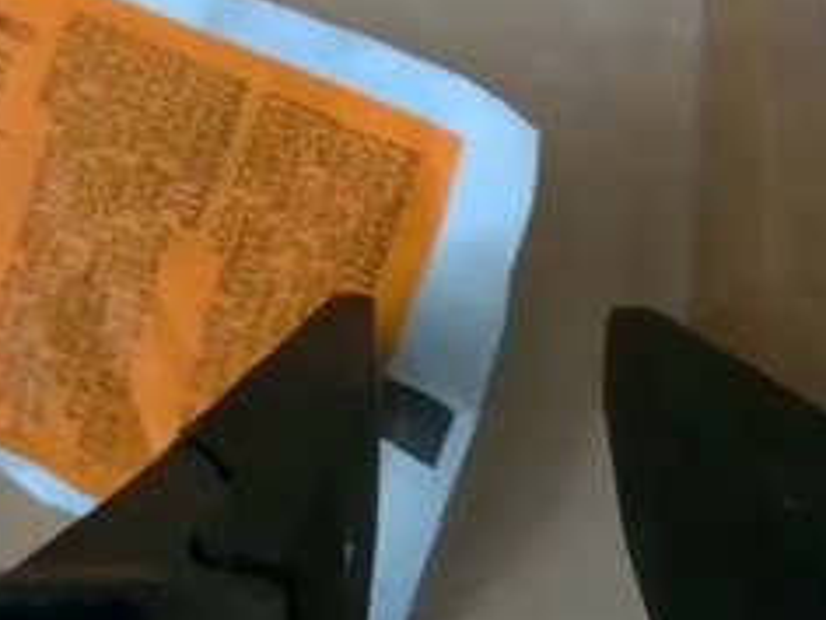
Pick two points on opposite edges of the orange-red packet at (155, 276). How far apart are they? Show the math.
True span ≈ 6.2 cm
Edge pixels: (69, 505), (259, 1)
Span in the image = √((259 - 69)² + (505 - 1)²) = 539 px
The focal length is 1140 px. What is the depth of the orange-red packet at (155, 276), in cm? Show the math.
Distance = focal length × true span / span in the image = 1140 × 6.2 / 539 = 13.1 cm
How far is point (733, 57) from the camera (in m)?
0.108
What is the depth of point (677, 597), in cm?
8.6
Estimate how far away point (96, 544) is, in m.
0.062
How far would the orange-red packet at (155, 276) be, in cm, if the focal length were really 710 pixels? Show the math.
Distance = focal length × true span / span in the image = 710 × 6.2 / 539 = 8.2 cm
